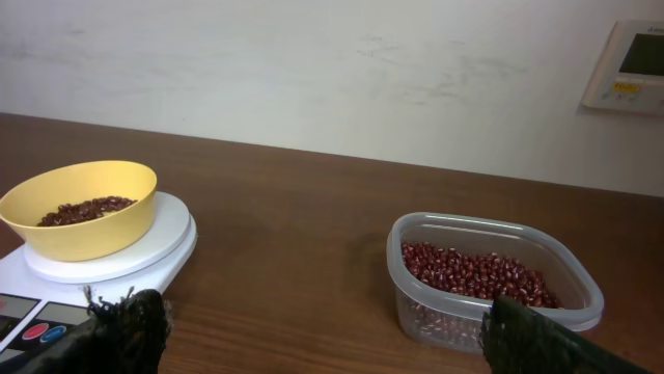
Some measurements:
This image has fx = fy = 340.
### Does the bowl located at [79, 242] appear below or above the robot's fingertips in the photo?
Above.

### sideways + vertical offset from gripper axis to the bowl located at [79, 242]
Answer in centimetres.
Left 20.1 centimetres / down 8.1 centimetres.

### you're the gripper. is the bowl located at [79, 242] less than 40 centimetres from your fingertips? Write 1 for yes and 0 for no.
1

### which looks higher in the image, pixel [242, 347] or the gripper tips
The gripper tips.

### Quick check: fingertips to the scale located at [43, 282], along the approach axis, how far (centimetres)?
15.1 centimetres.

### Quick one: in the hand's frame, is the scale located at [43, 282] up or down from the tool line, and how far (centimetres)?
Down 12.1 centimetres.

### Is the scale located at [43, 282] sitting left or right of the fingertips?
Left.

